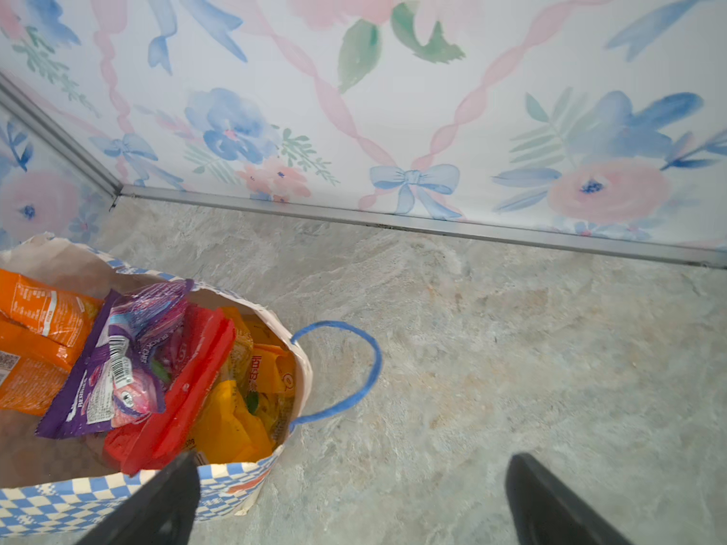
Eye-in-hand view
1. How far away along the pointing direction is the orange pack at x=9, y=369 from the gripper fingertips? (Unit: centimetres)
Around 15.0 cm to go.
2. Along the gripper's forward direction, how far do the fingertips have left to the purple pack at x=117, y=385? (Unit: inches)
Still 4.4 in.
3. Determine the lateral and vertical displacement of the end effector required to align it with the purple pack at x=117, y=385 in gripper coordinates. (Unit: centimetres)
The in-plane displacement from the gripper axis to the purple pack at x=117, y=385 amounts to 17.2 cm to the left and 7.2 cm down.
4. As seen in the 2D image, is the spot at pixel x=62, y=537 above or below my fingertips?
In the 2D image, the spot at pixel x=62, y=537 is below the fingertips.
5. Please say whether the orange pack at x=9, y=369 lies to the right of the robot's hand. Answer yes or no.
No
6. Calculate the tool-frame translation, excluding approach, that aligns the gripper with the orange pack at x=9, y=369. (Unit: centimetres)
It's 29.8 cm to the left and 9.3 cm down.
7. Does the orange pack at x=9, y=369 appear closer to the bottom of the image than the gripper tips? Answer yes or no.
No.
